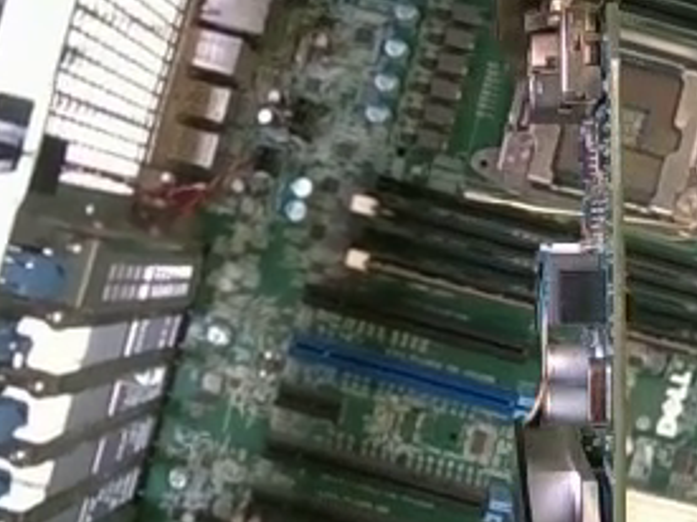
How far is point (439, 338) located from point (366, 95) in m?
0.099

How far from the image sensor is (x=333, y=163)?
15.63 inches

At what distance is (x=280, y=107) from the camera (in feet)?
1.306

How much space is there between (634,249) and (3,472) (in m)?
0.230

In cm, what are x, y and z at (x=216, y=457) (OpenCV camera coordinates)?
(-5.0, 7.7, 40.3)

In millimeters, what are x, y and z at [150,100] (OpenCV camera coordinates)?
(-67, -55, 358)

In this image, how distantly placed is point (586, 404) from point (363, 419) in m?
0.240

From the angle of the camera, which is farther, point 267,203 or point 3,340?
point 267,203

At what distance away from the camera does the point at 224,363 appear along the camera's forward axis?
403 millimetres

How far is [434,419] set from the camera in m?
0.391

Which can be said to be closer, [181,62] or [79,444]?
[79,444]

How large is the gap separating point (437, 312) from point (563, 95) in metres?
0.235

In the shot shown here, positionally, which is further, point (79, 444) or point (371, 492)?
point (371, 492)

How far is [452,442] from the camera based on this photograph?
39.0 cm

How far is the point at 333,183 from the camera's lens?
39.6 cm

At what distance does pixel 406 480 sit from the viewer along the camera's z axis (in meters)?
0.391

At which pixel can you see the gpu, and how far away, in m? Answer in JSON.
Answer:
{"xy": [576, 371], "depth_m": 0.162}

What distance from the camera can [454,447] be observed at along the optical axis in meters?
0.390
